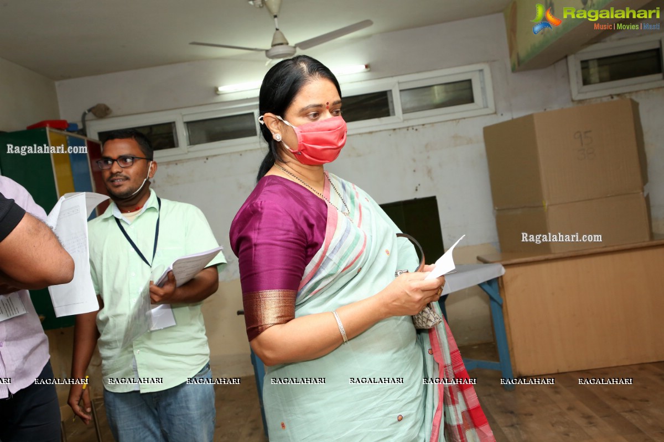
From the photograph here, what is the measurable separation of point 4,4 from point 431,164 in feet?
10.5

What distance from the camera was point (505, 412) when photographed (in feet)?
9.93

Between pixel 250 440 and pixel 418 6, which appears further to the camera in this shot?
pixel 418 6

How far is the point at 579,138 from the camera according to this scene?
134 inches

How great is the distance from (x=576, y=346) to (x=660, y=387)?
54cm

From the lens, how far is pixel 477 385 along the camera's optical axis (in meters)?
3.53

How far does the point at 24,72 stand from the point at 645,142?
5035mm

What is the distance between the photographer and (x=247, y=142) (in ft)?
15.0

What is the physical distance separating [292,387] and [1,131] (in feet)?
11.5

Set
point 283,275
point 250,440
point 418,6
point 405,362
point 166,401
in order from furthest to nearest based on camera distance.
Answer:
point 418,6, point 250,440, point 166,401, point 405,362, point 283,275

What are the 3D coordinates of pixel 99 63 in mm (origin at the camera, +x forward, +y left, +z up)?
(4277, 1879, 1278)

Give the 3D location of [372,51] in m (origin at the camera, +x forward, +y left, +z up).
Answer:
(4.50, -0.35, 1.45)

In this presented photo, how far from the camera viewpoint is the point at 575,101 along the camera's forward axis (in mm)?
4418

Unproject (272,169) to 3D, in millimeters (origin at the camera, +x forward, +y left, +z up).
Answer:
(1208, 136, 117)

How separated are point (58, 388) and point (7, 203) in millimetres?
3553

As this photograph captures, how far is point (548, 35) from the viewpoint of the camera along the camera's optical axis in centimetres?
347

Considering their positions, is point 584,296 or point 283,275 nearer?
point 283,275

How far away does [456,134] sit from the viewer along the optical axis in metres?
4.51

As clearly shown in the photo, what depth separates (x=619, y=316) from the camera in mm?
3439

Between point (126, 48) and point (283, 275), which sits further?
point (126, 48)

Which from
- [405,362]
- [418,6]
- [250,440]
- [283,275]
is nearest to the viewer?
[283,275]

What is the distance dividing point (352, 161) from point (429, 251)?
121 centimetres

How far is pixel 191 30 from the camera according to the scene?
379cm
